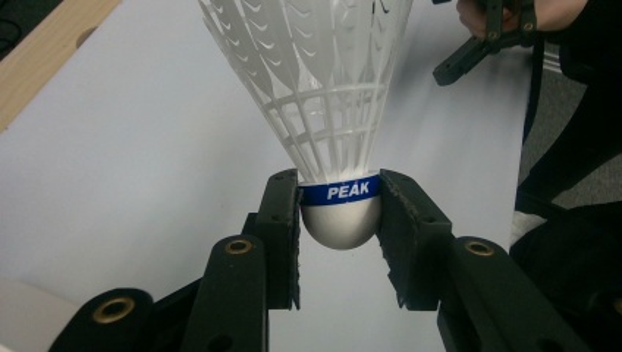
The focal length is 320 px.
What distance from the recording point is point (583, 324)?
0.285 meters

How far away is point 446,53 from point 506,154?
13.9cm

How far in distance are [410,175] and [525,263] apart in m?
0.159

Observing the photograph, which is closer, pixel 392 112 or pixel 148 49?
pixel 392 112

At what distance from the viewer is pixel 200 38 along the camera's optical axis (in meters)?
0.378

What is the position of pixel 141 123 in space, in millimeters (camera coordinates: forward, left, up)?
(330, 175, 54)

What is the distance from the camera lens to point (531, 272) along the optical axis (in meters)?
0.323

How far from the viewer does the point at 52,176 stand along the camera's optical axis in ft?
1.000

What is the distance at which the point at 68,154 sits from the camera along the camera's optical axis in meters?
0.315

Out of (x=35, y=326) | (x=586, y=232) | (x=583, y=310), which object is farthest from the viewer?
(x=586, y=232)

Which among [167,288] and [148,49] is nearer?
[167,288]

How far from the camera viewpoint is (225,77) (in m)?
0.356

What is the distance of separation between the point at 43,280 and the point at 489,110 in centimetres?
45.4

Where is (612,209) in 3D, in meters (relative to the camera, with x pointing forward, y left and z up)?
(0.349, -0.335, -0.037)

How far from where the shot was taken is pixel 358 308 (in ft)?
0.854

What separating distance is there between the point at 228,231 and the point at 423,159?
0.657 ft

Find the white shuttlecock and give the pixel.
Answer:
(323,110)

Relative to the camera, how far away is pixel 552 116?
1113 mm
